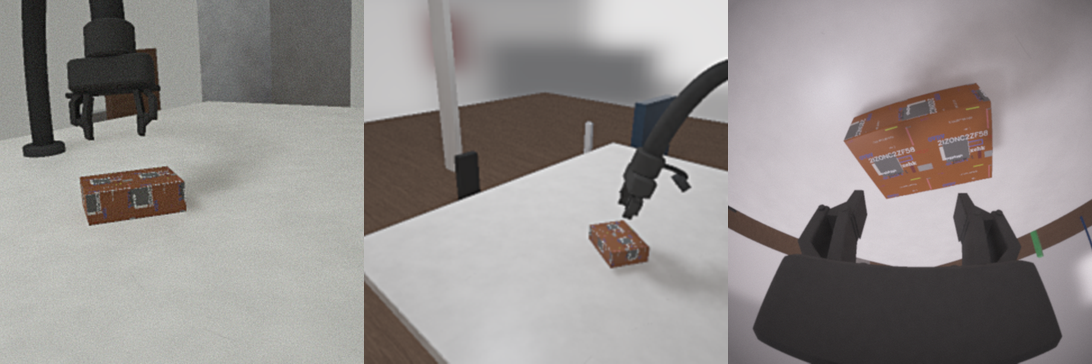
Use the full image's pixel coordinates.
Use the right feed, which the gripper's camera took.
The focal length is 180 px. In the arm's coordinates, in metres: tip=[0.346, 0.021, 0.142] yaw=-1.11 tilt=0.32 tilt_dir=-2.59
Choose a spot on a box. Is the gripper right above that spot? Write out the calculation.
Box: pixel (925, 142)
Where the gripper would land: (910, 152)
Gap right in the picture ≈ 0.013 m
Gap up in the picture ≈ 0.013 m
Picture right, in the arm's axes = (cos(yaw), sin(yaw)) = (cos(-1.11), sin(-1.11)) = (0.445, -0.896)
Picture up, in the arm's axes = (-sin(yaw), cos(yaw)) = (0.896, 0.445)
Move = gap right · picture right + gap up · picture up = 0.013 · (0.445, -0.896) + 0.013 · (0.896, 0.445) = (0.017, -0.006) m
New position = tip + move = (0.346, 0.021) + (0.017, -0.006) = (0.363, 0.015) m
Length of the move = √(0.017² + (-0.006)²) = 0.018 m
Lined up (within 0.02 m)? 0.018 < 0.02, so yes
